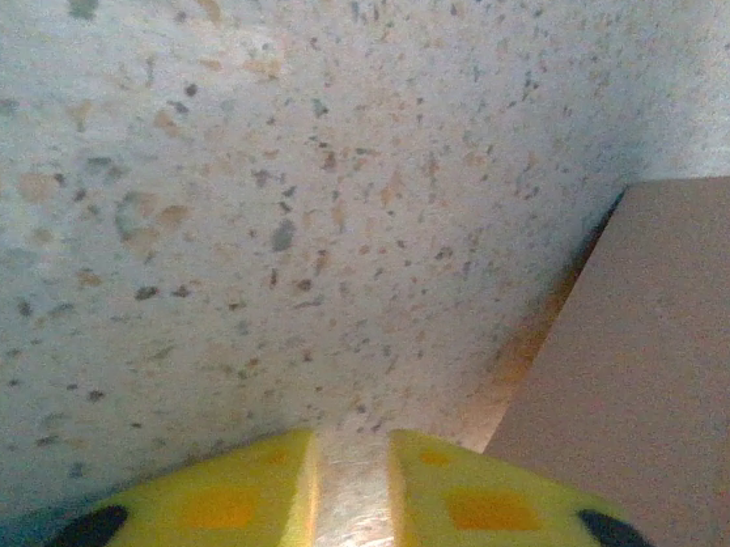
Verify: the surface at (x=97, y=415) has smaller depth from the camera than the paper box near (x=658, y=361). (yes/no)
yes
Verify: the surface at (x=97, y=505) has smaller depth from the camera than the surface at (x=383, y=456). (yes/no)
yes
Verify: the surface at (x=701, y=79) has smaller depth from the camera than the surface at (x=474, y=511). (yes/no)
no
Verify: the surface at (x=288, y=225) has smaller depth from the camera than the surface at (x=649, y=363). (yes/no)
yes
